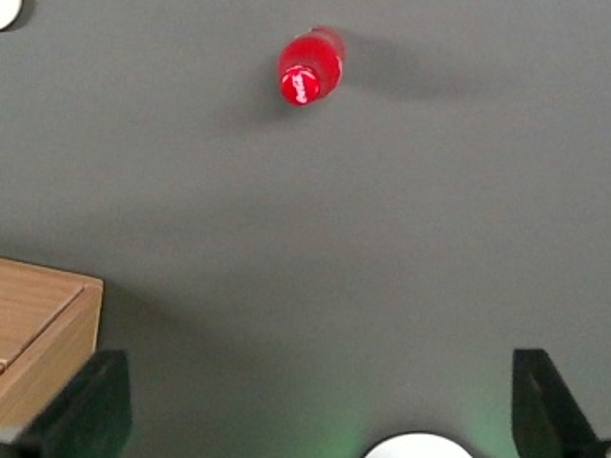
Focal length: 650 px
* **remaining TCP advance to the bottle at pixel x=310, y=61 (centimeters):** 32
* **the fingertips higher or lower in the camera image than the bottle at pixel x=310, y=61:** lower
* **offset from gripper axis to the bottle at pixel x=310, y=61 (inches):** 1 to the left; 3 up
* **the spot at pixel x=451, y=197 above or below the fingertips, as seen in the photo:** above
